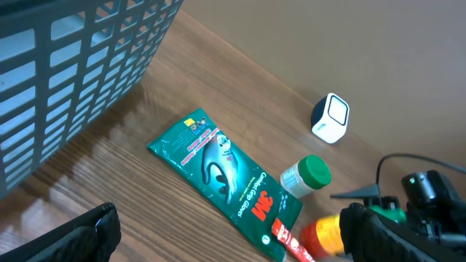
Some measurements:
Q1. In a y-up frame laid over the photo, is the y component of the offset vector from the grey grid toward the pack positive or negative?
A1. negative

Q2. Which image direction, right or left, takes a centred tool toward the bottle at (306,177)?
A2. right

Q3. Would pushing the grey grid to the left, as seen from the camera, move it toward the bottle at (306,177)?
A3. no

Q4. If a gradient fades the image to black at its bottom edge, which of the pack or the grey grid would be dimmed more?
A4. the pack

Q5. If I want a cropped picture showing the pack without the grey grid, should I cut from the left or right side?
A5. left

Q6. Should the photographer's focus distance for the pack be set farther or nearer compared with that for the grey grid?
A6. farther

